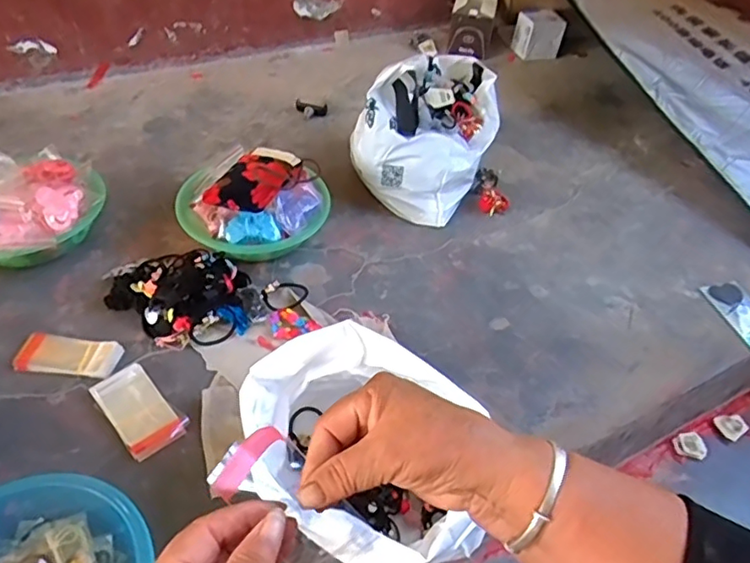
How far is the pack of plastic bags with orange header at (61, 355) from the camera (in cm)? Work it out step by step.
Opposite edges: (18, 351), (120, 359)
Real span ≈ 13.7 cm
Span in the image = √((120 - 18)² + (359 - 351)²) = 102 px
Focal length ≈ 570 px
Distance from the camera = focal length × real span / span in the image = 570 × 13.7 / 102 = 76.6 cm
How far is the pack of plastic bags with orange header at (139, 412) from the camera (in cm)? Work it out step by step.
Opposite edges: (115, 372), (165, 446)
Real span ≈ 11.2 cm
Span in the image = √((165 - 115)² + (446 - 372)²) = 89 px
Distance from the camera = focal length × real span / span in the image = 570 × 11.2 / 89 = 71.7 cm
